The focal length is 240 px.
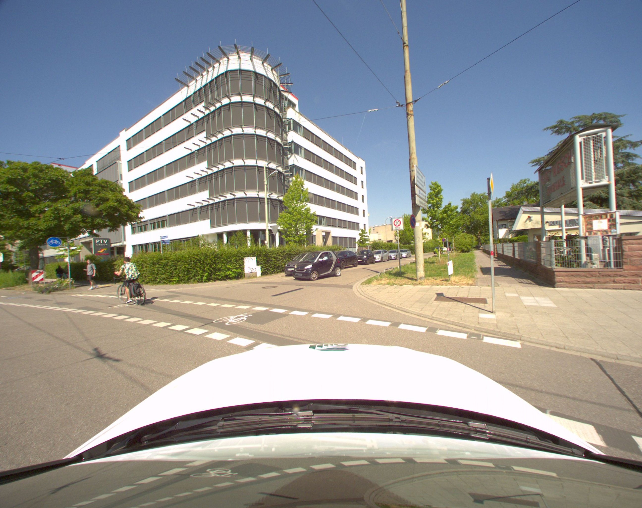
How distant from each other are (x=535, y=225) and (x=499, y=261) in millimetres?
7446

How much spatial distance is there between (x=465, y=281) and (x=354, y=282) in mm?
4232

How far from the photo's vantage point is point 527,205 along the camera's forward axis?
20.3 meters

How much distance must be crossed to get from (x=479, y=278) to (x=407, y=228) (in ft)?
222

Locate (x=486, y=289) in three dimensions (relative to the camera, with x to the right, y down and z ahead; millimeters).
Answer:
(4837, 1083, 7222)

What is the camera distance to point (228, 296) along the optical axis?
8.43 m

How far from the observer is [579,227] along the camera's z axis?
7160 mm

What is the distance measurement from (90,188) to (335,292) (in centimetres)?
1981

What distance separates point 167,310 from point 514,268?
14.5 meters

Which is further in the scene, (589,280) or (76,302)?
(76,302)

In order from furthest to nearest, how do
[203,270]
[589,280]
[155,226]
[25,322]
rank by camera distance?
[155,226], [203,270], [589,280], [25,322]

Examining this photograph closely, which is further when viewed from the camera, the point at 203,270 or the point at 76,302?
the point at 203,270

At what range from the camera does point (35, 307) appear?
8.35 m

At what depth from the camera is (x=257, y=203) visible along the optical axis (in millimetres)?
23465

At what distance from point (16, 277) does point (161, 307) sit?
2456cm

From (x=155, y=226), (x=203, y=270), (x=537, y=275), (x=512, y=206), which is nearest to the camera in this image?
(x=537, y=275)

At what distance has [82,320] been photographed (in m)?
6.10

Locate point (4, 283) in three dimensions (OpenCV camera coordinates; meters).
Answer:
(-26.30, 2.48, 19.68)

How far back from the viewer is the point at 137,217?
2068 centimetres

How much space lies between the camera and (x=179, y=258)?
47.1ft

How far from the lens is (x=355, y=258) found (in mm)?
21557

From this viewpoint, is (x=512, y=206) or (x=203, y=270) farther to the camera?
(x=512, y=206)

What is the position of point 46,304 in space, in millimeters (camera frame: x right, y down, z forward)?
(-10082, 1867, 8683)
